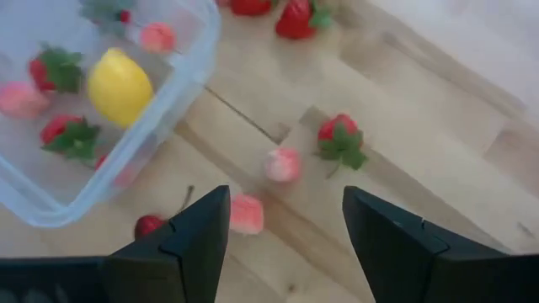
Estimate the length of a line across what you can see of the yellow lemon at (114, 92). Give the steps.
Actual size ≈ 4.5 cm
Edge pixels: (99, 111), (138, 65)
Apparent size = √((138 − 99)² + (111 − 65)²) = 60 px
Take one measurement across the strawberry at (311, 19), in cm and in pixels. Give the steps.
Actual size ≈ 3.9 cm
Edge pixels: (280, 19), (329, 19)
Apparent size = 329 − 280 = 49 px
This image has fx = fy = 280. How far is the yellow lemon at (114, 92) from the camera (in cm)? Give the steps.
Depth = focal length × actual size / apparent size = 280 × 4.5 / 60 = 21.0 cm
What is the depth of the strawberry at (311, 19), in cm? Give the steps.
Depth = focal length × actual size / apparent size = 280 × 3.9 / 49 = 22.3 cm
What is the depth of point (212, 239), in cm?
7.9
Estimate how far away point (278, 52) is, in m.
0.230
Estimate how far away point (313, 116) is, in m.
0.220
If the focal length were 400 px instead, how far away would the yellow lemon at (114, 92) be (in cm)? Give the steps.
Depth = focal length × actual size / apparent size = 400 × 4.5 / 60 = 30.0 cm
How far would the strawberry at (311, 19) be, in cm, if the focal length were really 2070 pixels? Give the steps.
Depth = focal length × actual size / apparent size = 2070 × 3.9 / 49 = 164.8 cm
